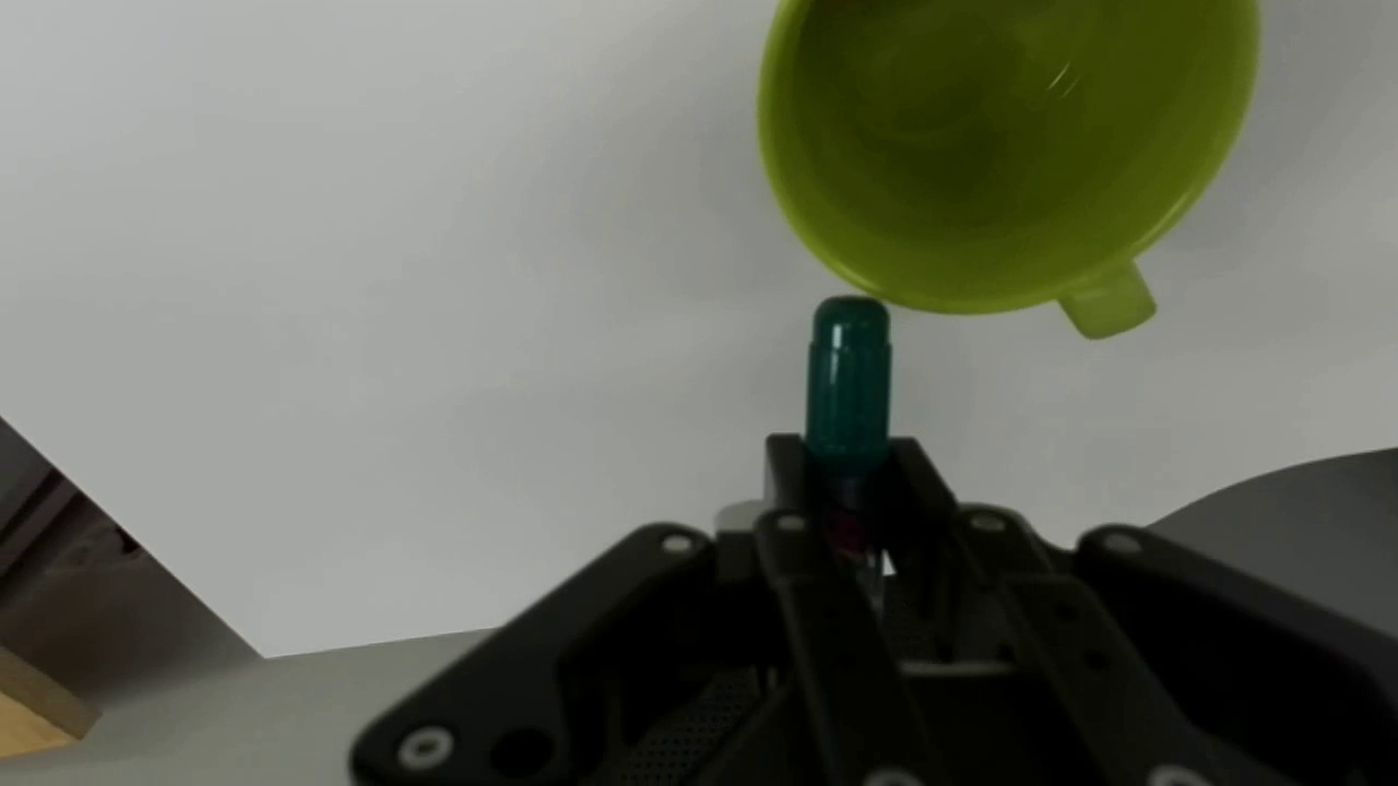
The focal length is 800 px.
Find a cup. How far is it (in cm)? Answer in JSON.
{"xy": [1004, 143], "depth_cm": 22.4}
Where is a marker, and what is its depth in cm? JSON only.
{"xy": [849, 382], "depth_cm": 15.6}
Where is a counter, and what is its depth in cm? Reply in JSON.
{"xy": [437, 329], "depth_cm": 32.4}
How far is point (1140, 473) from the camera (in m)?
0.317
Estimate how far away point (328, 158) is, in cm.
28.4
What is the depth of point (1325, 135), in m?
0.233
